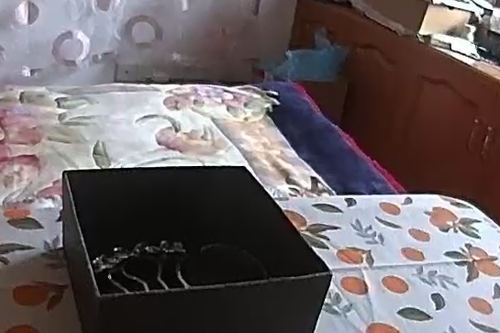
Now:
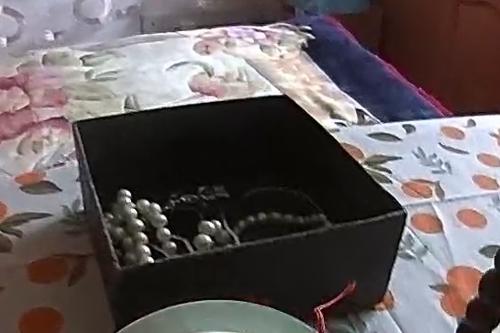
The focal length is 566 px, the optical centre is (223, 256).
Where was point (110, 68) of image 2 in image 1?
[83, 113]
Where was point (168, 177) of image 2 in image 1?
[137, 227]
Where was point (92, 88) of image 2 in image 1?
[64, 131]
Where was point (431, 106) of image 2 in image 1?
[383, 179]
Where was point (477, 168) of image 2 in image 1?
[407, 241]
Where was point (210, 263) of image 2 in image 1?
[168, 301]
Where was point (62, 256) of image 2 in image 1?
[42, 284]
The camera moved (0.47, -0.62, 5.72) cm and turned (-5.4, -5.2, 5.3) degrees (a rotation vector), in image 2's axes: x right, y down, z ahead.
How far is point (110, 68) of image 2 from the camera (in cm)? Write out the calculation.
In image 1: (83, 113)
Lens distortion: too large to triangulate
Estimated depth: about 119.4 cm
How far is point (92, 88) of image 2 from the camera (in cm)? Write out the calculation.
In image 1: (64, 131)
Lens distortion: too large to triangulate
Estimated depth: about 111.2 cm
